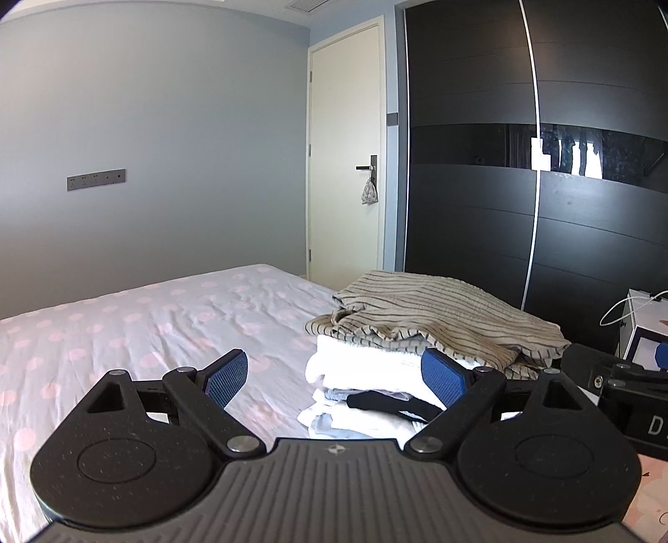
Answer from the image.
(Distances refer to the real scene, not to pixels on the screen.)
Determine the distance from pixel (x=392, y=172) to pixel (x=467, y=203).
56 centimeters.
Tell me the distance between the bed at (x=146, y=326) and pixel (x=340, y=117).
204 centimeters.
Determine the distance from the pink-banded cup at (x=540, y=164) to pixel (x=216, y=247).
This image doesn't seem to have a pink-banded cup in it.
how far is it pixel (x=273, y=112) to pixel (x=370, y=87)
83 centimeters.
